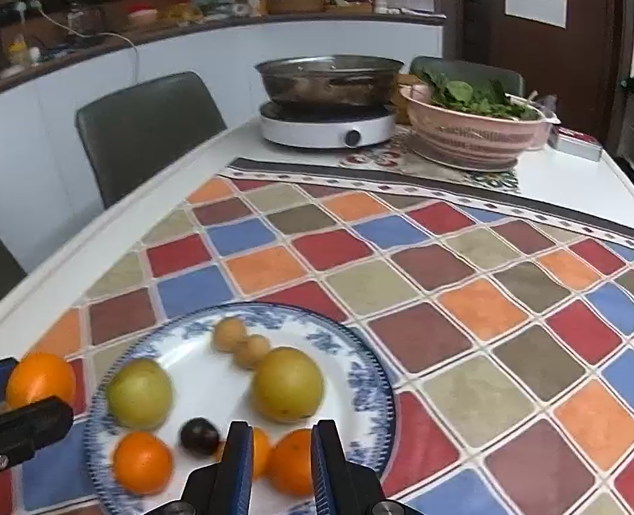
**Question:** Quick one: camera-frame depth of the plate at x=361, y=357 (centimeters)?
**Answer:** around 29.7 cm

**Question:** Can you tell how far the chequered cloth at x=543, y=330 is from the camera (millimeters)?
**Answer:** around 332 mm

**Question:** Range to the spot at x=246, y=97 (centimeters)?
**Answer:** around 178.1 cm

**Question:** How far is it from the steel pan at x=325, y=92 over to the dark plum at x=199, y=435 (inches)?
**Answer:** around 21.9 in

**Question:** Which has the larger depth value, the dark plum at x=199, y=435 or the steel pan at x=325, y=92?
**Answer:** the steel pan

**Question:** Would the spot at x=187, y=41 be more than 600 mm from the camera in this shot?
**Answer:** yep

